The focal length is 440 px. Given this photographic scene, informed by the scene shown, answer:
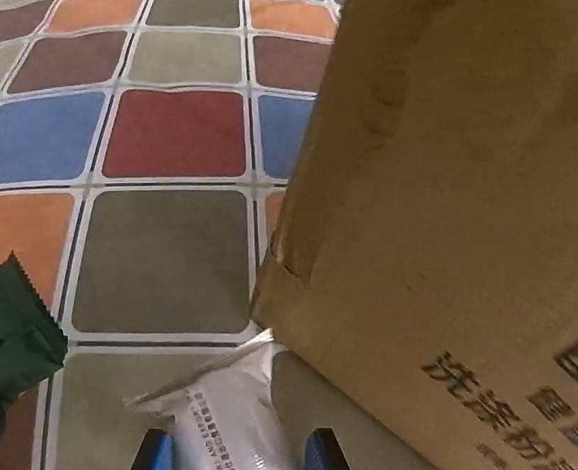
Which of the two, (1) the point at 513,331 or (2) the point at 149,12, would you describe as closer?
(1) the point at 513,331

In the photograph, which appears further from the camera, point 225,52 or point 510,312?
point 225,52

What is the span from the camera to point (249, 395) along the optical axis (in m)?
0.115

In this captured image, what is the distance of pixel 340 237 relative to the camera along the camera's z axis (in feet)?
0.305

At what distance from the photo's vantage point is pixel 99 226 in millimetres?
169

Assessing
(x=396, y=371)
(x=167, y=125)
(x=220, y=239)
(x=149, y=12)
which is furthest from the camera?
(x=149, y=12)

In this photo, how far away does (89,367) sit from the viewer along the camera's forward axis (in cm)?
13.5

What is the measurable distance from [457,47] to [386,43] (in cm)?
1.1

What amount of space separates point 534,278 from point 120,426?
0.126 m

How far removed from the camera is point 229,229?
180 millimetres

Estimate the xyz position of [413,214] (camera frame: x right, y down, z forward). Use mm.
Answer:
(22, -4, 77)

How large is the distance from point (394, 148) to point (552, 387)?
5.8cm

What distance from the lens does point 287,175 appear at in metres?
0.205

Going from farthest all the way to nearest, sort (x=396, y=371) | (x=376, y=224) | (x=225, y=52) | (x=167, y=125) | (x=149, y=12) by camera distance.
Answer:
1. (x=149, y=12)
2. (x=225, y=52)
3. (x=167, y=125)
4. (x=396, y=371)
5. (x=376, y=224)

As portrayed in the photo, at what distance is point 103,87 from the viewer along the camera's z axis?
22.5 centimetres

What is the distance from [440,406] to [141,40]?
270mm

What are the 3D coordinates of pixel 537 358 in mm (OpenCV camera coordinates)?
(50, 22, 75)

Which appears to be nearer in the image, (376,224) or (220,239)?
(376,224)

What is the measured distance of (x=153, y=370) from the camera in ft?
0.457

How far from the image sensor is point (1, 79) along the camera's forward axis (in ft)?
0.727

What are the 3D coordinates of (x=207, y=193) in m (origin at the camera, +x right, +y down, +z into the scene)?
(-0.035, -0.019, 0.189)

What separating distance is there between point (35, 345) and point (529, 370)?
11.7 centimetres

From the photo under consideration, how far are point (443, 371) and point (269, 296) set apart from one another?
2.21 inches
